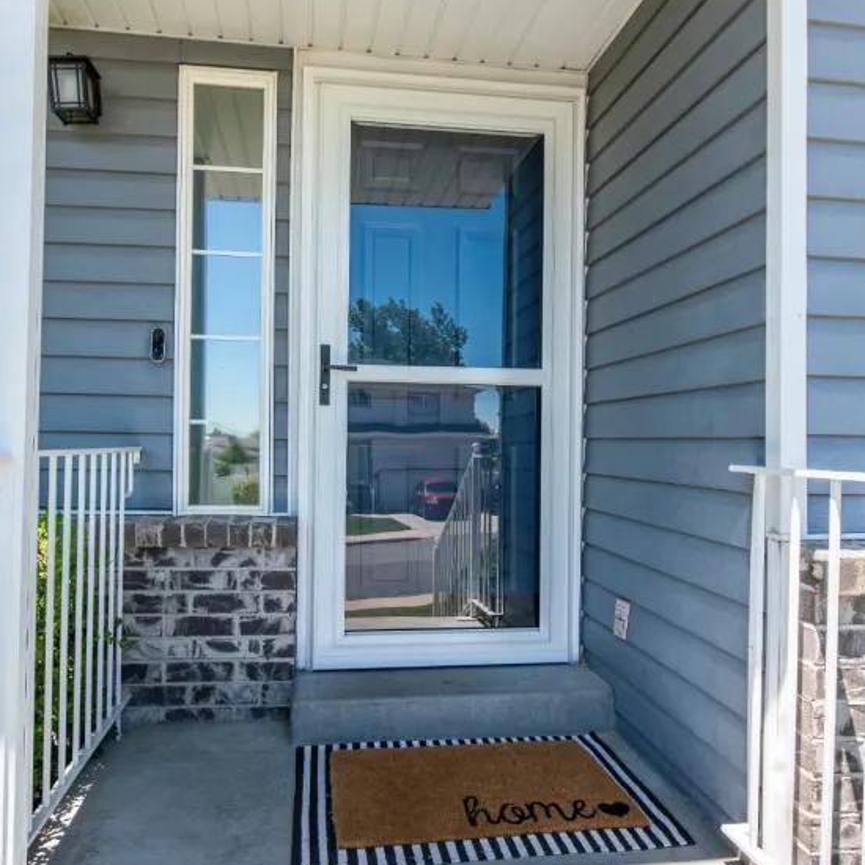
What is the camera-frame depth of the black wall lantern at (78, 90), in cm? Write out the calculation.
Edges: (75, 55), (75, 125)
Actual span across the view ≈ 24.1 cm
Span in pixels = 125 - 55 = 70 px
Focal length ≈ 700 px
Depth = focal length * actual span / span in pixels = 700 * 24.1 / 70 = 241.0 cm
